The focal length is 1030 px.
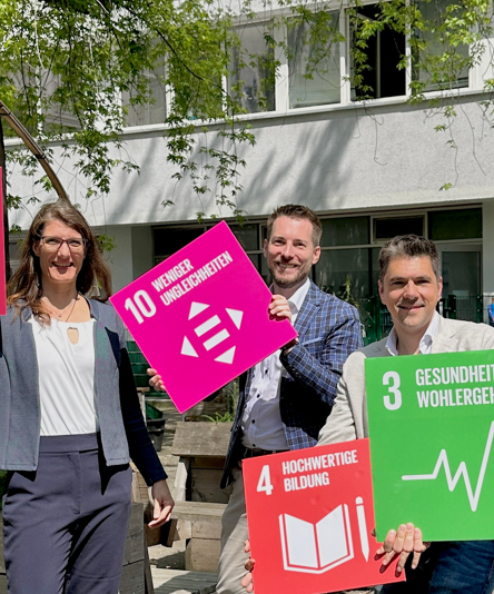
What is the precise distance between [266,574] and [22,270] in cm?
148

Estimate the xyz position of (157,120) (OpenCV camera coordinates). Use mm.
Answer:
(-1689, -3329, 19782)

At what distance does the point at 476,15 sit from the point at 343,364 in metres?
7.44

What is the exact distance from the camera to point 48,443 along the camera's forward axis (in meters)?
3.66

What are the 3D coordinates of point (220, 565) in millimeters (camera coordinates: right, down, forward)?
(-108, 1105, 4169)

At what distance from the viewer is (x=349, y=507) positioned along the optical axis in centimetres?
311

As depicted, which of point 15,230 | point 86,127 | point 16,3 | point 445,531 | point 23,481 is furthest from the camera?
point 86,127

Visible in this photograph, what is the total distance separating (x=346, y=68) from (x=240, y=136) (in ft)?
20.3

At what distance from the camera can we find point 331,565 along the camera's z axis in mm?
3086

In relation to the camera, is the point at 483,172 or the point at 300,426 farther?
the point at 483,172

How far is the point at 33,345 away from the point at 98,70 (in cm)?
829

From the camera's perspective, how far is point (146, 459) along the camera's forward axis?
406 cm

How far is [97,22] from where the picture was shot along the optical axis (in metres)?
11.3

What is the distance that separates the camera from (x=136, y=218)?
66.0ft

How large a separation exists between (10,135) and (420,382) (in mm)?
15731

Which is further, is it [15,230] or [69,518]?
[15,230]

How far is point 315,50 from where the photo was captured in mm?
12739

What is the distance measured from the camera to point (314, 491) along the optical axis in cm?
316

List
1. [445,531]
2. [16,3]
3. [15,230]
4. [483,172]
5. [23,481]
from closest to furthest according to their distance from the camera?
[445,531], [23,481], [15,230], [16,3], [483,172]

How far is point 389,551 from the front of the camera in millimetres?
2840

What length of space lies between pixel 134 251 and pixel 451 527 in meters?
18.8

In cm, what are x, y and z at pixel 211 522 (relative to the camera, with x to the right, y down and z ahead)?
(-24, 152, 684)

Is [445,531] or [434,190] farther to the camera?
[434,190]
